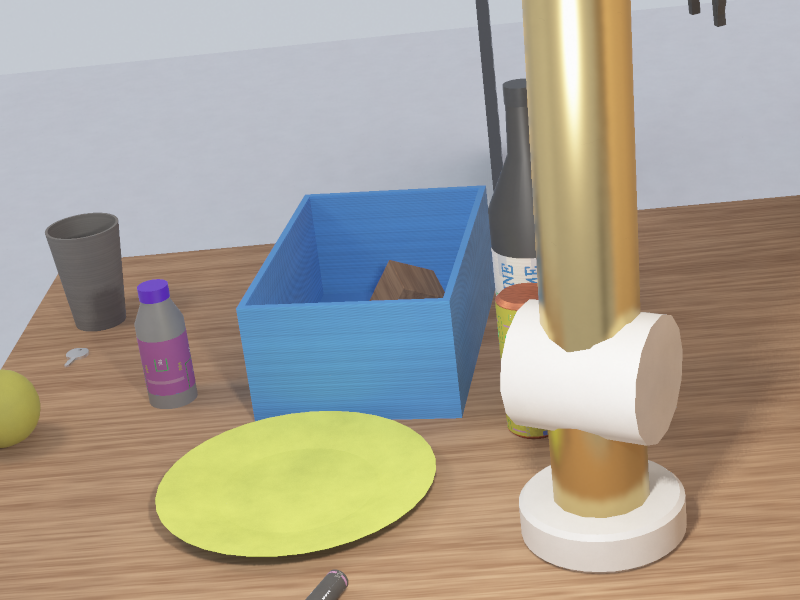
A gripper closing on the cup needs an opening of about seven centimetres.
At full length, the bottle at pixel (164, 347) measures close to thirteen centimetres.
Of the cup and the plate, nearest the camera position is the plate.
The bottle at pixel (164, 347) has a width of five centimetres.
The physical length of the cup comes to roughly thirteen centimetres.
